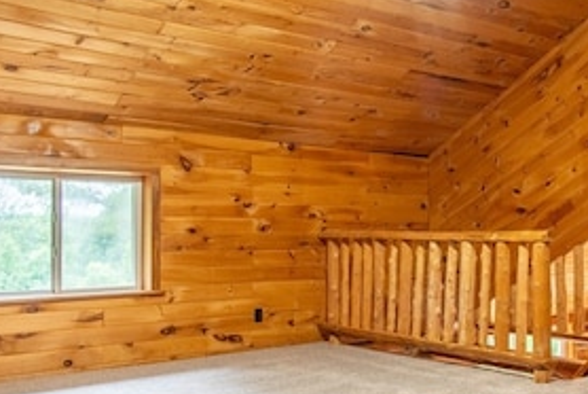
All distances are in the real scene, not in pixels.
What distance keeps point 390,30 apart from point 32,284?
3.09 m

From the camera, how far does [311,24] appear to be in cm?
511

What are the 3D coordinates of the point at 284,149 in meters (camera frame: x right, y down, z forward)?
(-0.06, -0.41, 6.51)

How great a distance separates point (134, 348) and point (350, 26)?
9.31 feet

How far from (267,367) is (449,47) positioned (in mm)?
2796

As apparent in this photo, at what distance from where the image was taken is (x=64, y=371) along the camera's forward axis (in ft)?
17.9

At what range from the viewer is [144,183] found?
5922 millimetres

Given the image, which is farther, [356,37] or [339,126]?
[339,126]

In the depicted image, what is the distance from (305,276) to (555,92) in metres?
2.71

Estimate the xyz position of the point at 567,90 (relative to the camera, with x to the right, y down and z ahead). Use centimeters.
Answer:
(231, -91, 595)

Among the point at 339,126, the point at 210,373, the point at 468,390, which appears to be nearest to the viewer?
the point at 468,390

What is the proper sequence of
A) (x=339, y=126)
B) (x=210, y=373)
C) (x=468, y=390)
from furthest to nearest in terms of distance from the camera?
(x=339, y=126) > (x=210, y=373) > (x=468, y=390)

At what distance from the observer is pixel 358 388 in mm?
4594

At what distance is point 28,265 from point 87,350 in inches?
28.3

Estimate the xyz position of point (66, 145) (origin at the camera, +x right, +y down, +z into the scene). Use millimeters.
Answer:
(-1550, -362, 5550)

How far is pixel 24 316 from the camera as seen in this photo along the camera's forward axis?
537 centimetres

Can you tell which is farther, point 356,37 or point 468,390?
point 356,37

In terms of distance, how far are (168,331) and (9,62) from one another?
88.2 inches

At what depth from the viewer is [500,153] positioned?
6.60 metres

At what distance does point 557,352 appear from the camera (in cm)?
684

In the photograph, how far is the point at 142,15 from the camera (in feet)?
15.3

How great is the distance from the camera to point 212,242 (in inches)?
241
